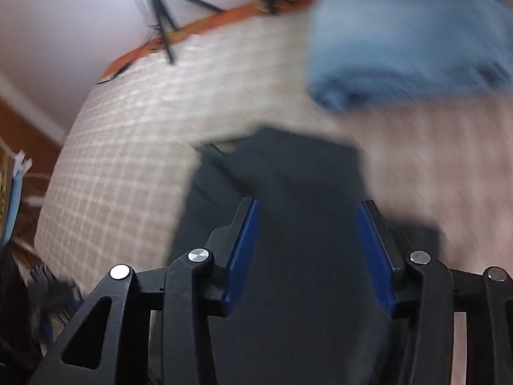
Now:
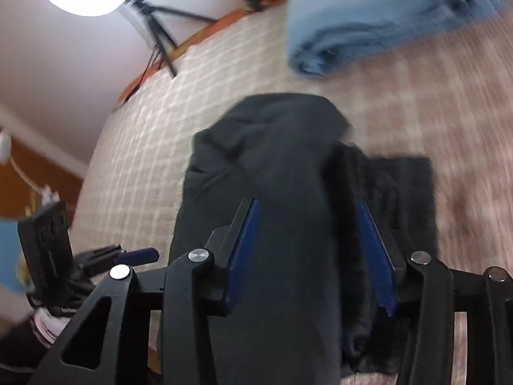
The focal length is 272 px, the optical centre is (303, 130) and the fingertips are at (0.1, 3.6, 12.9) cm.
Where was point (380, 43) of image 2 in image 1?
[405, 92]
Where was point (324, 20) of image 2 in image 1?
[355, 55]
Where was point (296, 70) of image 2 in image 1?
[313, 98]
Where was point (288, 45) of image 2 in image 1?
[308, 69]
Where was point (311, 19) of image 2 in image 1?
[339, 49]
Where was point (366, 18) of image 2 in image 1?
[398, 64]
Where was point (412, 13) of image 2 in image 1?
[442, 69]
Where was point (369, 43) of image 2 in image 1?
[395, 91]
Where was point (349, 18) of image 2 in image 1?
[380, 60]
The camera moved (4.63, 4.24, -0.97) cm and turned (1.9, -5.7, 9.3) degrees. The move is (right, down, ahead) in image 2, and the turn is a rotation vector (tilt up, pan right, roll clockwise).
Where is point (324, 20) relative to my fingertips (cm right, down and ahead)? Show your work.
Match in image 1: (355, 55)
Lens distortion: small
With the camera's turn undone = (355, 55) rotated by (-1.9, 5.7, -9.3) degrees = (371, 53)
Shift in x = 371 - 324 = 47 px
Pixels from centre = 371 - 303 = 68 px
Depth = (focal length × move right - pixels from centre × move ahead) / shift = (272 × 4.63 - 68 × (-0.97)) / 47 = (1259.36 - (-65.96)) / 47 = 1325.32 / 47 = 28.2 cm
Right of the camera ≈ 2.4 cm
Down from the camera ≈ -12.1 cm
From the fingertips = (right, down, depth) - fingertips = (2.4, -12.1, 28.2) - (0.1, 3.6, 12.9) = (2.3, -15.7, 15.3) cm
Would closing now pinch that exact spot? no
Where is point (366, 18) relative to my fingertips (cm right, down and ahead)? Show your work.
Match in image 1: (398, 64)
Lens distortion: noticeable, but triangulation still works here
With the camera's turn undone = (398, 64) rotated by (-1.9, 5.7, -9.3) degrees = (417, 54)
Shift in x = 417 - 366 = 51 px
Pixels from centre = 417 - 303 = 114 px
Depth = (focal length × move right - pixels from centre × move ahead) / shift = (272 × 4.63 - 114 × (-0.97)) / 51 = (1259.36 - (-110.58)) / 51 = 1369.94 / 51 = 26.9 cm
Right of the camera ≈ 6.8 cm
Down from the camera ≈ -12.0 cm
From the fingertips = (right, down, depth) - fingertips = (6.8, -12.0, 26.9) - (0.1, 3.6, 12.9) = (6.7, -15.6, 14.0) cm
Would closing now pinch that exact spot? no
